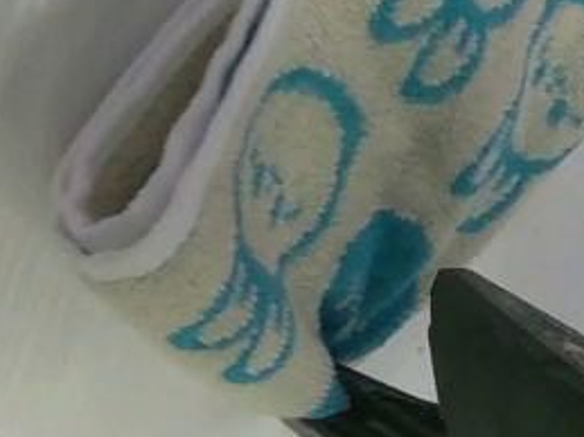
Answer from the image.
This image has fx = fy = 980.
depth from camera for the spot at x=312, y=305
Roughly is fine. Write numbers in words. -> twenty-two centimetres
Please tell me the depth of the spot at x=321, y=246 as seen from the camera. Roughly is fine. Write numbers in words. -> twenty-one centimetres
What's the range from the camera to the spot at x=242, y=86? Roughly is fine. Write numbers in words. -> seventeen centimetres
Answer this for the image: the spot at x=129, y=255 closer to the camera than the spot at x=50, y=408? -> yes
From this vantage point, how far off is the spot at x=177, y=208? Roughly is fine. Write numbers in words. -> seventeen centimetres
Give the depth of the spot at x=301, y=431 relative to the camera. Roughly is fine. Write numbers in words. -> twenty-four centimetres
